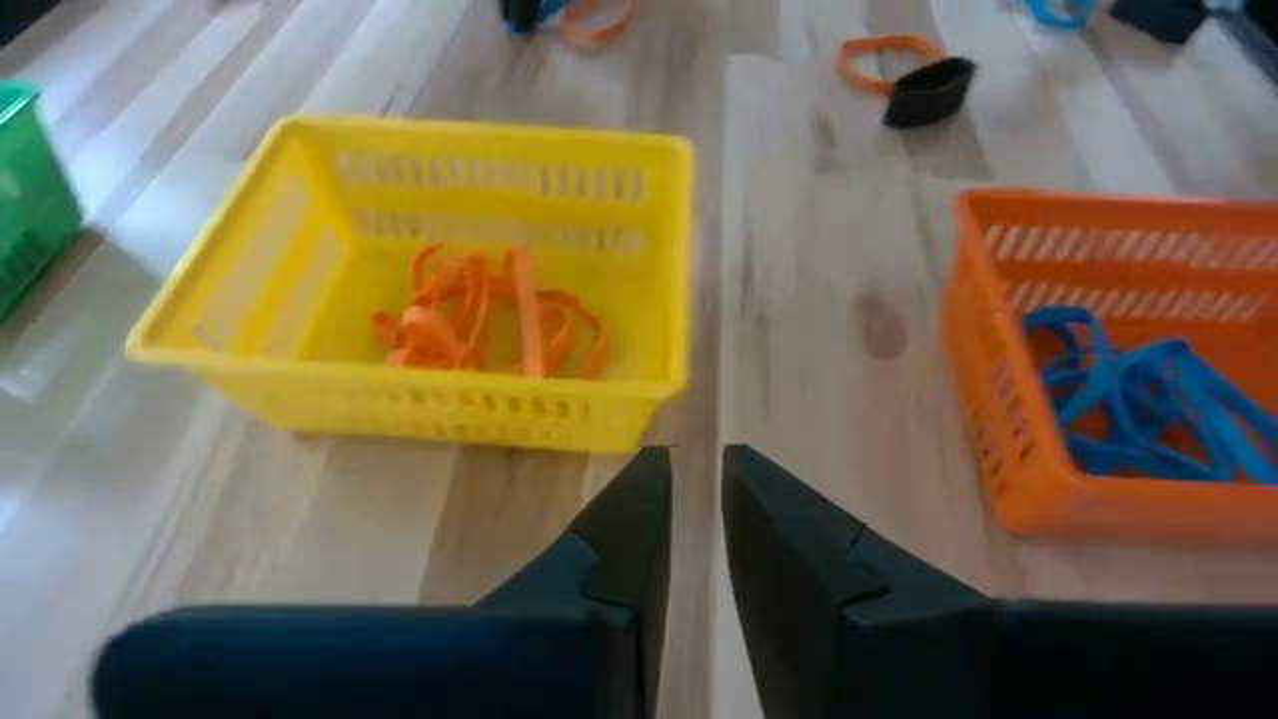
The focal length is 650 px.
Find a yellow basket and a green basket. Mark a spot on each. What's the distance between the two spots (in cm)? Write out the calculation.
Yellow basket: at (362, 188), depth ≈ 25.0 cm
Green basket: at (42, 218), depth ≈ 25.6 cm
Offset across the image ≈ 13.1 cm
Depth offset = 25.6 - 25.0 = 0.6 cm
Straight-line distance = √(offset across the image² + depth offset²) = √(13.1² + 0.6²) = 13.1 cm
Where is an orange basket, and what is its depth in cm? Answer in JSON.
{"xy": [1165, 262], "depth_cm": 23.4}
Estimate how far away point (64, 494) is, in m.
0.207
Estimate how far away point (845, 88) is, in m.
0.357
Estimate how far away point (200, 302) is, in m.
0.193
